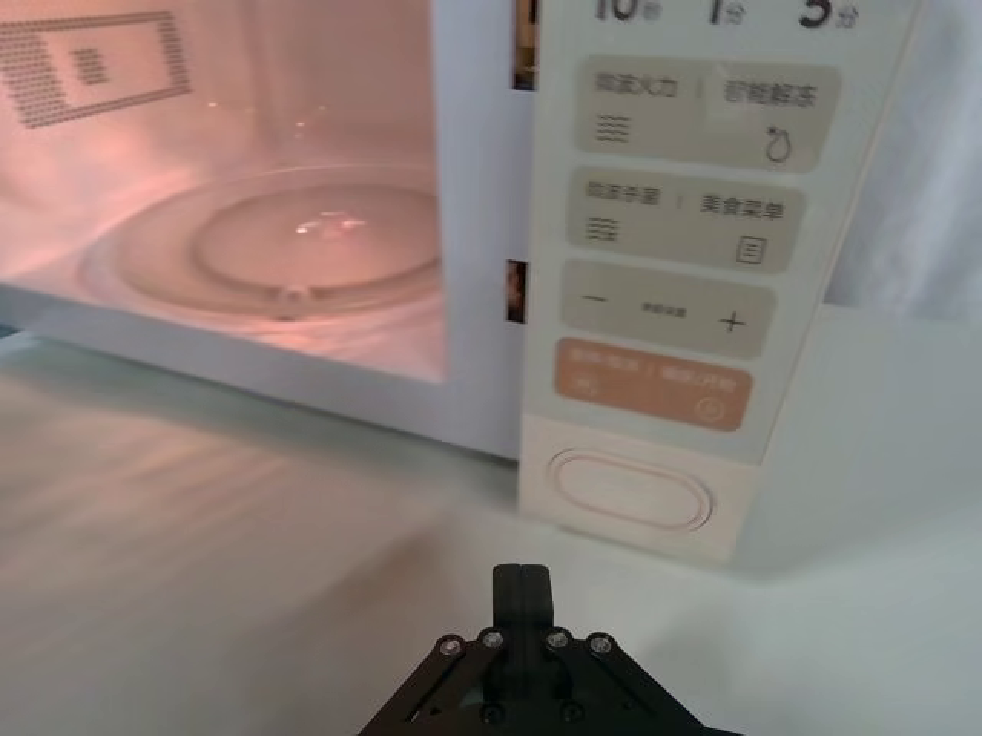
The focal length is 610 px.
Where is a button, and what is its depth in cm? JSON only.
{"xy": [703, 315], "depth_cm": 16.8}
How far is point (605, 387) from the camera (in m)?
0.192
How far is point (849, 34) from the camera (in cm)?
12.4
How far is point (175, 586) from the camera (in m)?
0.227
